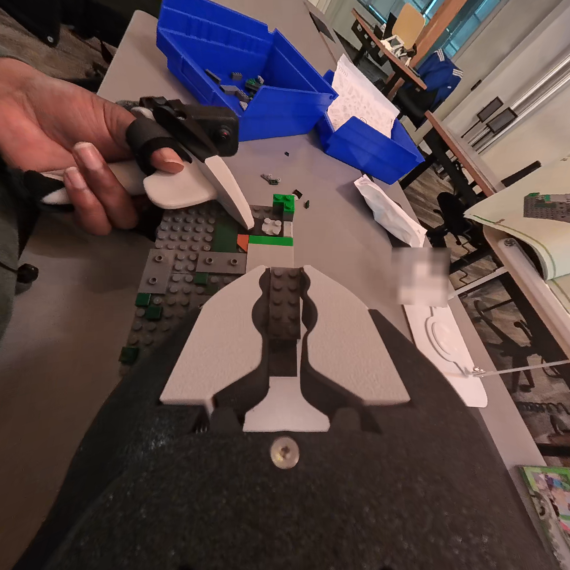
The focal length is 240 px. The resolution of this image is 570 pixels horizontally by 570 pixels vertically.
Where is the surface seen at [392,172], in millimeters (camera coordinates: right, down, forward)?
(307, -323, 684)

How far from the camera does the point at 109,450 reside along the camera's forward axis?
53 millimetres

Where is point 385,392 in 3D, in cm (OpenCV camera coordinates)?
(2.7, 2.9, 6.5)

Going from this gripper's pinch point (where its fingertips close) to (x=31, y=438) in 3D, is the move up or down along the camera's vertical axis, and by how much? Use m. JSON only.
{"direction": "down", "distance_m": 0.107}

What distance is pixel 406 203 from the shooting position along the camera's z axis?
0.730 m

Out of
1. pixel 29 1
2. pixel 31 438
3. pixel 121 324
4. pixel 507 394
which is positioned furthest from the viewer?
pixel 29 1

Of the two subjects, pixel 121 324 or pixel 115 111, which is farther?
pixel 121 324

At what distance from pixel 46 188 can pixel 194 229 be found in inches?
3.80

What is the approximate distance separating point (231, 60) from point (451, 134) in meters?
2.158

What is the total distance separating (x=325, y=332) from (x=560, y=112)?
18.543 ft

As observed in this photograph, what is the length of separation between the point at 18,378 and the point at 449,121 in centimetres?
583.4

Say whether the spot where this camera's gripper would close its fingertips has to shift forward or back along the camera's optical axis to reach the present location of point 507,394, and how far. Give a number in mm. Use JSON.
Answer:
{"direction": "forward", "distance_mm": 339}

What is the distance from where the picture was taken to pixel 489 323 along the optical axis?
2100 mm

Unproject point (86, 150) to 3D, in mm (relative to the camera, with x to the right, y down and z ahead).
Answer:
(-123, -84, 148)

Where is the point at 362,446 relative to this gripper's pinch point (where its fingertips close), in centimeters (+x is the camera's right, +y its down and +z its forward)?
(1.6, 4.2, -9.4)

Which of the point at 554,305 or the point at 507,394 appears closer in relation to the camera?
the point at 554,305

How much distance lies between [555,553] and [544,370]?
127.32 inches

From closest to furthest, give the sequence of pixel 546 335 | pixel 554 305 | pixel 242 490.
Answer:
pixel 242 490
pixel 554 305
pixel 546 335

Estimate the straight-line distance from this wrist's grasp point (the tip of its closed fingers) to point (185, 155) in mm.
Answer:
112

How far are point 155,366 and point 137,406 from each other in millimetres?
13

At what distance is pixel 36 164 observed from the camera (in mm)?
159

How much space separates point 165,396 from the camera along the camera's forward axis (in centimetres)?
6.4

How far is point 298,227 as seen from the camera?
40.1 centimetres

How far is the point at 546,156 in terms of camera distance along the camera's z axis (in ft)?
11.291

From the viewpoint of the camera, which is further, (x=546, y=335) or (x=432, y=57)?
(x=432, y=57)

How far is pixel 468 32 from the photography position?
15.081ft

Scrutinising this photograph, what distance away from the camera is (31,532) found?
13.7cm
